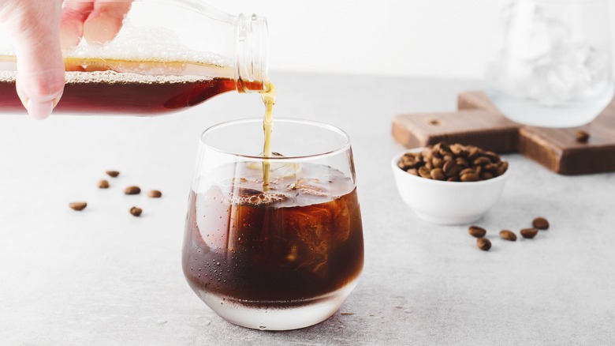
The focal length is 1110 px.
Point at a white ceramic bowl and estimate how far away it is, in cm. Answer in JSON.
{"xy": [446, 195], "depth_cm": 68.9}
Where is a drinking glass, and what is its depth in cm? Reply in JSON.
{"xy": [273, 224], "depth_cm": 53.3}
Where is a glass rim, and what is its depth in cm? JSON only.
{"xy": [277, 121], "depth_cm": 58.6}
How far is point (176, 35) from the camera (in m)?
0.57
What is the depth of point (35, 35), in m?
0.51
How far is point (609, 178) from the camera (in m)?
0.80
